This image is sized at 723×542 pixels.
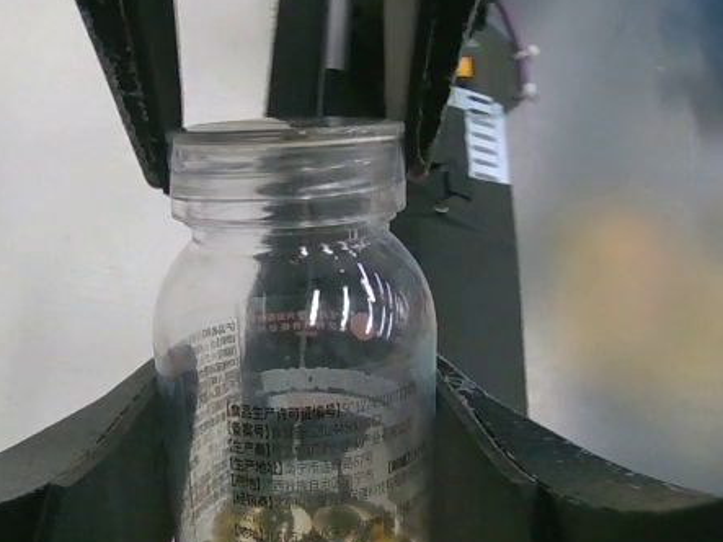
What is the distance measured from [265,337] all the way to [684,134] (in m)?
0.511

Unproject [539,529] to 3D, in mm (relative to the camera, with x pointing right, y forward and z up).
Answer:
(18, 67, -27)

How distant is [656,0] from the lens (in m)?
0.579

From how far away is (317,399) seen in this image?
102 mm

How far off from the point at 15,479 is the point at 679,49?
2.021ft

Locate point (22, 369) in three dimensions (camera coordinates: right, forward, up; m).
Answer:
(-0.159, 0.286, -0.046)

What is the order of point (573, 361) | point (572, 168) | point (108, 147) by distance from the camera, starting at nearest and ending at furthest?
point (108, 147), point (573, 361), point (572, 168)

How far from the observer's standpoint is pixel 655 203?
1.569 feet

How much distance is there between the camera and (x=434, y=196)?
1.323ft

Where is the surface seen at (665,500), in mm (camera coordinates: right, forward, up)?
(30, 66, -23)

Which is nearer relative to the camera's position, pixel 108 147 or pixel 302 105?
pixel 108 147

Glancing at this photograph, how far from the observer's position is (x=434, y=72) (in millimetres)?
102

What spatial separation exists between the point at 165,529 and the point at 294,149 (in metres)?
0.074

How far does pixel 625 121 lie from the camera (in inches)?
19.75

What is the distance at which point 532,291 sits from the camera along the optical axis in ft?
1.339

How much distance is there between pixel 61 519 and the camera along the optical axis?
0.067 m

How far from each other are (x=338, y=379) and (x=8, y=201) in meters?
0.280

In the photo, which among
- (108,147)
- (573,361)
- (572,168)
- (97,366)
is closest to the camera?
(97,366)

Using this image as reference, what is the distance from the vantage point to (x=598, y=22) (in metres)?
0.538

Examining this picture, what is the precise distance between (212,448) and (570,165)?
41.0cm

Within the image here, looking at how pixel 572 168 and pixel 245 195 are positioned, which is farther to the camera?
pixel 572 168

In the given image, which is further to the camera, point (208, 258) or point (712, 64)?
point (712, 64)

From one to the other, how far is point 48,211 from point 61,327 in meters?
0.063
